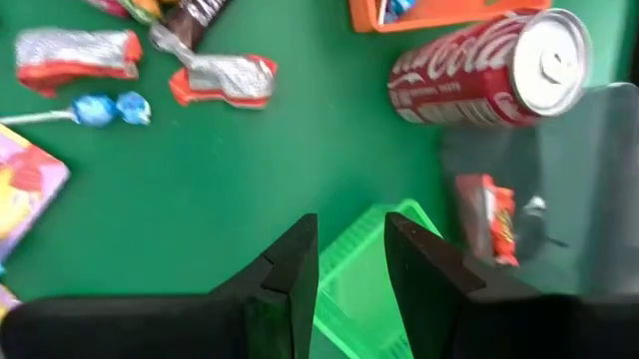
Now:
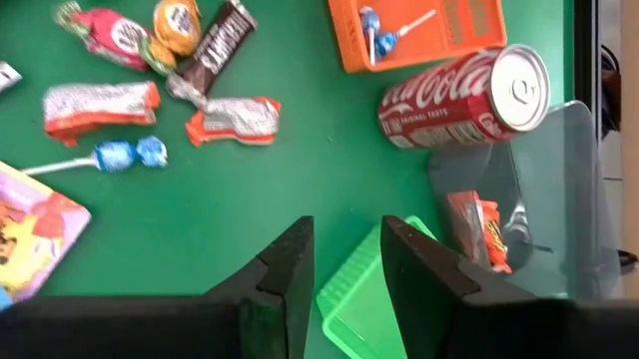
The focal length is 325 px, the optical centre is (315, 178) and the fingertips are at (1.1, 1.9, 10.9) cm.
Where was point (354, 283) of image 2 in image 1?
[348, 255]
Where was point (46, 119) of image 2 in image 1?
[18, 66]
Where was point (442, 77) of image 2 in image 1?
[460, 44]
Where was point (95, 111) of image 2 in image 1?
[68, 60]
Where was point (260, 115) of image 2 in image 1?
[251, 76]
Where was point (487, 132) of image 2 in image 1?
[503, 113]
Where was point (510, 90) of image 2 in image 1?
[538, 65]
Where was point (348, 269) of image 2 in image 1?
[344, 241]
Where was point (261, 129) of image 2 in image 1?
[251, 92]
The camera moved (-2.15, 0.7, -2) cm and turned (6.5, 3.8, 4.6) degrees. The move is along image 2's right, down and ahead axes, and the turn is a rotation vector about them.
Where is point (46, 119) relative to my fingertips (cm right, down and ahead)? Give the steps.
In image 1: (18, 66)
Lens distortion: small
Without the rotation = (18, 66) rotated by (-6.5, -3.8, -4.6) degrees = (-22, 125)
Disparity in x = -22 - 46 = -68 px
Pixels from centre = -22 - 315 = -337 px
Depth = (focal length * move right - pixels from centre * move ahead) / disparity = (325 * (-2.15) - (-337) * (-2)) / (-68) = (-698.75 - 674) / (-68) = -1372.75 / (-68) = 20.2 cm
Right of the camera: about -17.0 cm
Down from the camera: about -3.8 cm
From the fingertips = (right, down, depth) - fingertips = (-17.0, -3.8, 20.2) - (1.1, 1.9, 10.9) = (-18.1, -5.7, 9.3) cm
Would the fingertips close on that exact spot? no
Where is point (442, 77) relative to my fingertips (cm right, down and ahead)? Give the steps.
In image 1: (460, 44)
Lens distortion: small
Without the rotation = (460, 44) rotated by (-6.5, -3.8, -4.6) degrees = (421, 79)
Disparity in x = 421 - 442 = -21 px
Pixels from centre = 421 - 315 = 106 px
Depth = (focal length * move right - pixels from centre * move ahead) / disparity = (325 * (-2.15) - 106 * (-2)) / (-21) = (-698.75 - (-212)) / (-21) = -486.75 / (-21) = 23.2 cm
Right of the camera: about 9.2 cm
Down from the camera: about -7.3 cm
From the fingertips = (right, down, depth) - fingertips = (9.2, -7.3, 23.2) - (1.1, 1.9, 10.9) = (8.1, -9.2, 12.3) cm
Would the fingertips close on that exact spot? no
